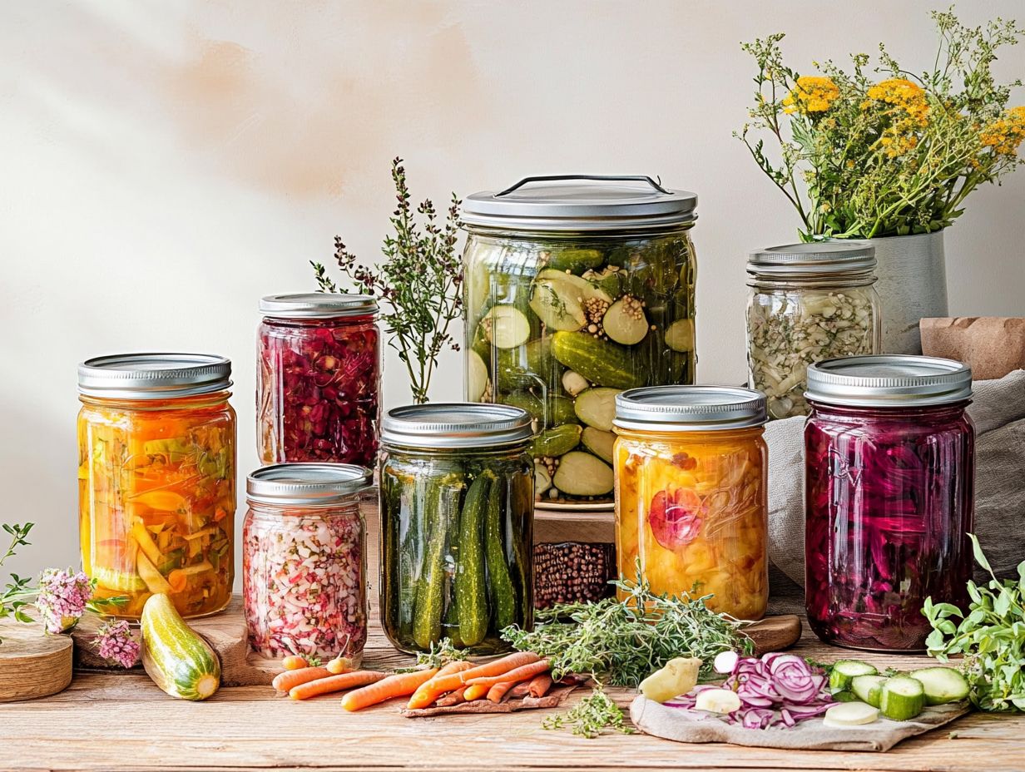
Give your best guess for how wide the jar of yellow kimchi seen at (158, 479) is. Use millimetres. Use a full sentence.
The true width of the jar of yellow kimchi seen at (158, 479) is 103 millimetres.
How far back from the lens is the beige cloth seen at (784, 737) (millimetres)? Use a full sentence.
In this image, the depth of the beige cloth seen at (784, 737) is roughly 1135 millimetres.
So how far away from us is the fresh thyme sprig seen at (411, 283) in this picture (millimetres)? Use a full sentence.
The z-distance from the camera to the fresh thyme sprig seen at (411, 283) is 1508 millimetres.
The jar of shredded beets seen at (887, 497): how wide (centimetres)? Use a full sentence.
The real width of the jar of shredded beets seen at (887, 497) is roughly 10.6 centimetres.
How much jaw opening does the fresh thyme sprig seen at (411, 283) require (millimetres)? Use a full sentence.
The fresh thyme sprig seen at (411, 283) measures 111 millimetres across.
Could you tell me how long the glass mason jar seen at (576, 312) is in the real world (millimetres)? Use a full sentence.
From one end to the other, the glass mason jar seen at (576, 312) is roughly 222 millimetres.
